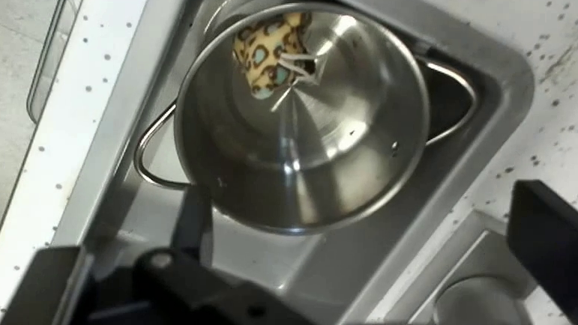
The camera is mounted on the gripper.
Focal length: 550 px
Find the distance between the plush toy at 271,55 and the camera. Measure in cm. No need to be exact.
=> 27 centimetres
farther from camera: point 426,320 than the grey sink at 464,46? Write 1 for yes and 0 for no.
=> 1
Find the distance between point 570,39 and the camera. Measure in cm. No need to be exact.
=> 25 centimetres
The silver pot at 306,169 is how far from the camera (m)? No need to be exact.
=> 0.31 metres
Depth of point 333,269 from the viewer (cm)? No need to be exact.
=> 37 centimetres
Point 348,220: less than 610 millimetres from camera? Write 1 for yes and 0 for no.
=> 1
